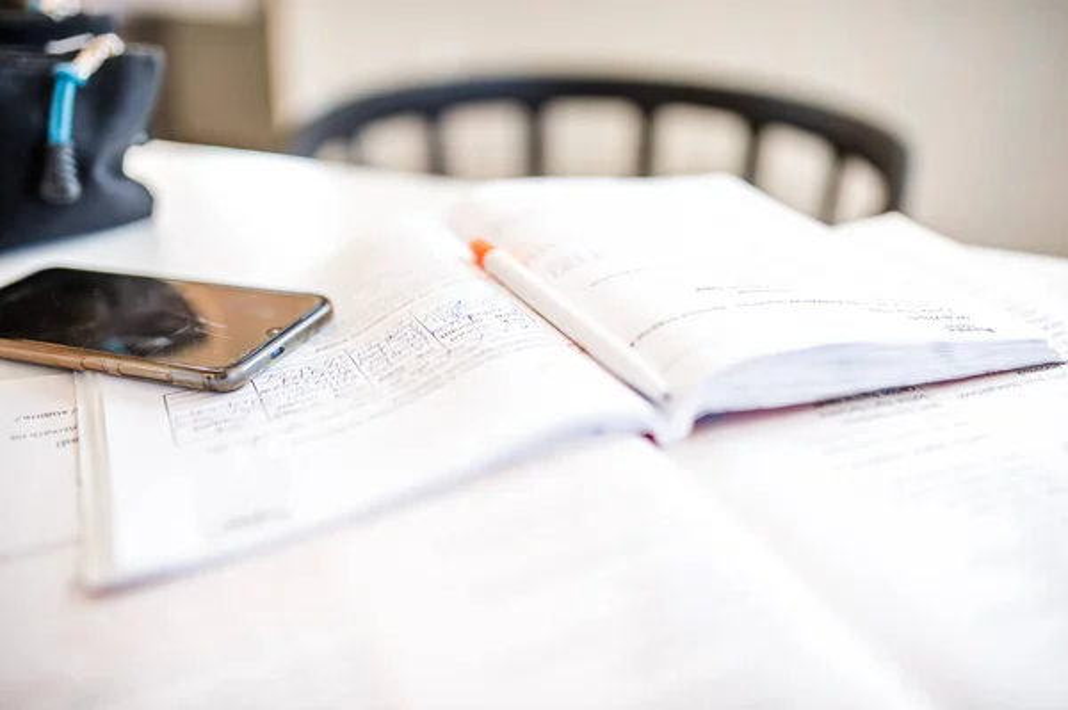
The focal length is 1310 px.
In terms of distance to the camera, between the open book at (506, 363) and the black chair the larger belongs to the black chair.
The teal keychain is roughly 1.3 centimeters across.
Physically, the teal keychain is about 9.0 centimeters in length.
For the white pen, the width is 1.1 centimeters.
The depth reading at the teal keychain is 67.9 centimeters.
